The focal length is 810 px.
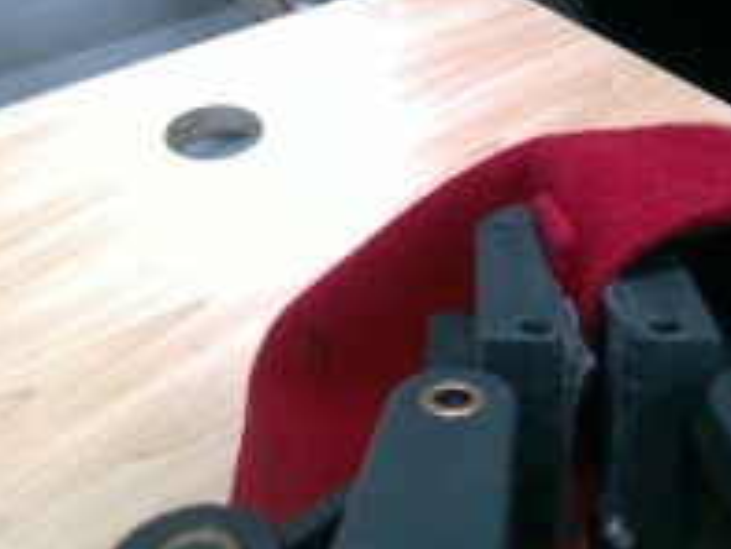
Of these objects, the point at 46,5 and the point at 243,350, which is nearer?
the point at 243,350

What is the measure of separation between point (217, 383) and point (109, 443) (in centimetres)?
4.1

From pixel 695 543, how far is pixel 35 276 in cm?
33.0

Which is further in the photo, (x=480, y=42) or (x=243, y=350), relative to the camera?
(x=480, y=42)

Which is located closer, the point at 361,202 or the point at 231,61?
the point at 361,202

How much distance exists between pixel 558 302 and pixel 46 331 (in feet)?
0.952

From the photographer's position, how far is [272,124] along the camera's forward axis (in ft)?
1.430

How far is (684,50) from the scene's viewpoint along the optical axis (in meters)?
1.076

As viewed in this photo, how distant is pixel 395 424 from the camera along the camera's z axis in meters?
0.069

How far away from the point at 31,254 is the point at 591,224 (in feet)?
1.056

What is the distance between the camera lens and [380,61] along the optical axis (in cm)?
48.1

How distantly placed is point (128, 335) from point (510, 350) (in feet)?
0.912

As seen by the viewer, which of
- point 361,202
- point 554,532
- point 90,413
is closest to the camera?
point 554,532

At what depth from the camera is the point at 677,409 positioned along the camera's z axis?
7.7 centimetres

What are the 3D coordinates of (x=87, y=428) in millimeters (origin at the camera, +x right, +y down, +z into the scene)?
(-97, 54, 305)

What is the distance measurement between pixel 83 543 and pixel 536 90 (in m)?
0.326

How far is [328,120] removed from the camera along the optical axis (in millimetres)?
437

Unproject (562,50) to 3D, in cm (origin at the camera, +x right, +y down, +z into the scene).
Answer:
(12.5, -14.2, 49.1)

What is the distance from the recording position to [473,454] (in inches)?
2.56

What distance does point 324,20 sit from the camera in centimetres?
51.8

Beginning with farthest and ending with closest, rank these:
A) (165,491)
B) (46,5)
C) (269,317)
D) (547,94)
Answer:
1. (46,5)
2. (547,94)
3. (269,317)
4. (165,491)

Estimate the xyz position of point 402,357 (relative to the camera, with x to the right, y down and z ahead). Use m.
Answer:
(0.008, 0.018, 0.173)

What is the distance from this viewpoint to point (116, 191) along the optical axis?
39.8 centimetres
